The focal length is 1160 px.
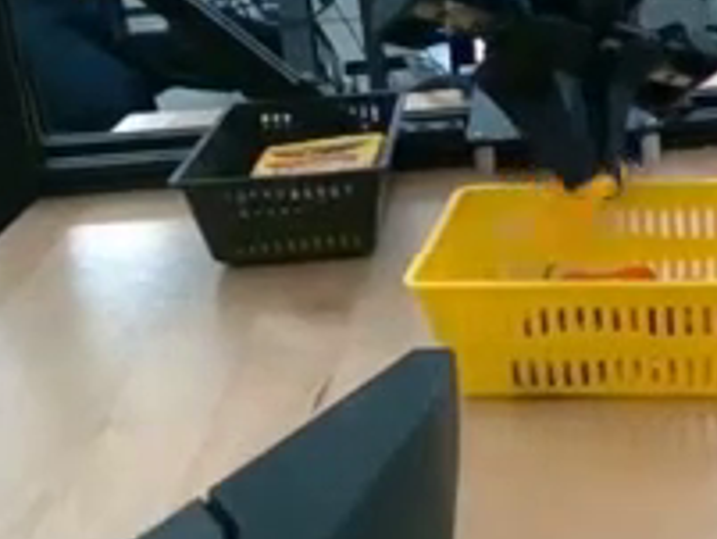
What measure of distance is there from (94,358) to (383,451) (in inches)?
19.69

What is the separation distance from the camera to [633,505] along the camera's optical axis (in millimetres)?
399

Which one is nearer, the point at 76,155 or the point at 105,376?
the point at 105,376

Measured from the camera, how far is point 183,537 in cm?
7.3

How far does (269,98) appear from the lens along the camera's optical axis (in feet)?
2.54

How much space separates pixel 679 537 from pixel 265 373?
0.21 metres

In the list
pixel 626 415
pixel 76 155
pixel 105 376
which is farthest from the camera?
pixel 76 155

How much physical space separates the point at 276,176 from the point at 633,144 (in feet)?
0.76

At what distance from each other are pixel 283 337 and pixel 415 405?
0.47 meters

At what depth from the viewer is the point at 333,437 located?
87 mm

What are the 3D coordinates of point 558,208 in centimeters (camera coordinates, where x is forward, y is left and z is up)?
(50.8, -8.9, 2.7)

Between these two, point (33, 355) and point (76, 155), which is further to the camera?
point (76, 155)

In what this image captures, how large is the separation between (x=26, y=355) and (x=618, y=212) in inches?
11.20

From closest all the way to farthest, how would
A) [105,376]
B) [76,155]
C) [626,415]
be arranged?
1. [626,415]
2. [105,376]
3. [76,155]

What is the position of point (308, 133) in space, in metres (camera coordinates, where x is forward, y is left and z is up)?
(0.759, 0.029, 0.087)

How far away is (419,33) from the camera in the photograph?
0.53m

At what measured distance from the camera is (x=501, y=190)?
20.15 inches

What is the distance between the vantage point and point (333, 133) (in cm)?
75.6

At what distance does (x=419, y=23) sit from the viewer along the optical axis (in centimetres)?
51.6

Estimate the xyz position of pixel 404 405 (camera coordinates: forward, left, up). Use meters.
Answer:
(0.092, -0.004, -0.010)

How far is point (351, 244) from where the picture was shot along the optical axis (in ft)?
2.09

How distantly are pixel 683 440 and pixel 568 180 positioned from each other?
0.13 m
